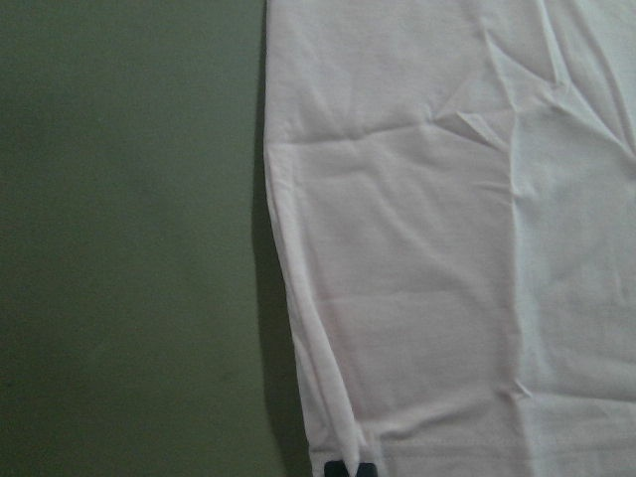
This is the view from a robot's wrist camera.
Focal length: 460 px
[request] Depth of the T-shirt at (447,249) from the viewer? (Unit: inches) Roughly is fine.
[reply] Estimated at 7 inches.
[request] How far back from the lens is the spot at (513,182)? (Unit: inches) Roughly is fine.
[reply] Its depth is about 8 inches.
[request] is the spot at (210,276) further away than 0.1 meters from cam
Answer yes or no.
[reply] yes
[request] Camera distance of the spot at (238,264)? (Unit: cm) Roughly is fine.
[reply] About 17 centimeters.
